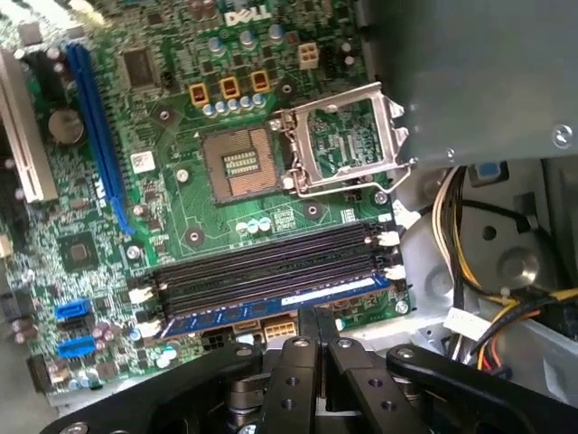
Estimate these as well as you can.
Report the depth value at the ram at (284, 302).
0.206 meters
Depth reading at the surface at (497, 286)?
0.245 meters
Need to know if the surface at (516, 388) is further from the camera than the surface at (318, 61).
no
If I drew a straight line from the surface at (240, 407) to the surface at (480, 174), how long would it be?
0.209 meters
what's the real distance the ram at (284, 302) to the surface at (136, 123)
0.139 meters
